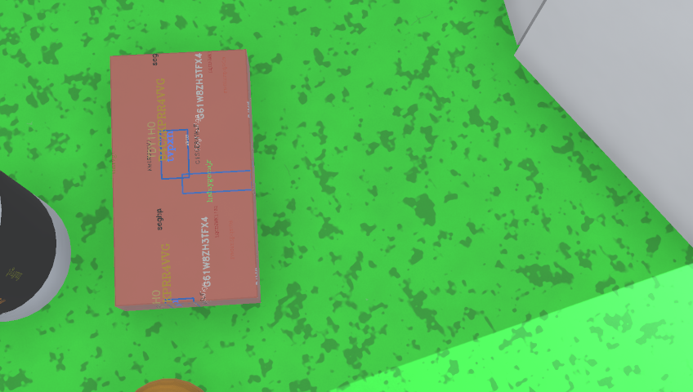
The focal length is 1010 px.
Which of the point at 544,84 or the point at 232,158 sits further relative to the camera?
the point at 544,84

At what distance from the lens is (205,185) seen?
0.650m

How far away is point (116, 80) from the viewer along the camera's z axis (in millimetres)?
661

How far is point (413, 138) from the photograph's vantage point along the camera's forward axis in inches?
27.57

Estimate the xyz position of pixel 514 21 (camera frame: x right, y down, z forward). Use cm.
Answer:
(11.8, -12.2, 70.8)

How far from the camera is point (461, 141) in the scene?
70.1cm

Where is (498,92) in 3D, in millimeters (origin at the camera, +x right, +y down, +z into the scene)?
(106, -73, 709)

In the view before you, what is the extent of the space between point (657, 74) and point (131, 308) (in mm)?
354

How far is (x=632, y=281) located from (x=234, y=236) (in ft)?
0.890

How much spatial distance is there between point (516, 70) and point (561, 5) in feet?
0.378

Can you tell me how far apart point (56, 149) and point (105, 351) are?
0.467ft

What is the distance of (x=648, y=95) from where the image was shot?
590mm

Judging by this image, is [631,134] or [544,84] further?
[544,84]

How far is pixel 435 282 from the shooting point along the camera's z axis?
26.83 inches

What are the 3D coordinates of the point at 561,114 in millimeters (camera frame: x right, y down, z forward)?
(150, -57, 707)

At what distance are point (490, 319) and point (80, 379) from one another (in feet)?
0.900

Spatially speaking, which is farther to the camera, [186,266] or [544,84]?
[544,84]

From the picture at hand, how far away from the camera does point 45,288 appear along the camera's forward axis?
0.641 m

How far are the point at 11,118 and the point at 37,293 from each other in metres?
0.134

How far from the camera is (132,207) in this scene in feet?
2.118

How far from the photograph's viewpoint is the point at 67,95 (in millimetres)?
698
